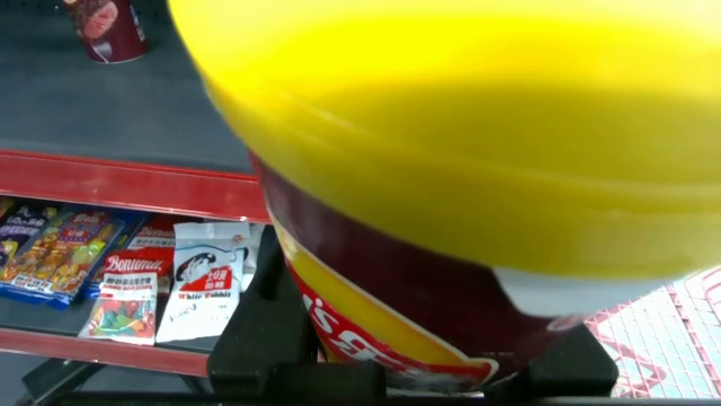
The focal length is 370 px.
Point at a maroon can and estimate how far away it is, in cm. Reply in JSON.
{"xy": [106, 23], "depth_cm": 39.6}
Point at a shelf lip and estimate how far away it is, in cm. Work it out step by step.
Pixel: (79, 179)
Endpoints: (132, 208), (137, 163)
Apparent size = sqrt((137 - 132)**2 + (208 - 163)**2) = 45 px
Actual size ~ 3.9 cm
Depth = focal length * actual size / apparent size = 370 * 3.9 / 45 = 32.1 cm
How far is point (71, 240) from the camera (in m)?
0.710
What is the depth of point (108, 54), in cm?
41.9
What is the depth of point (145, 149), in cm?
31.4
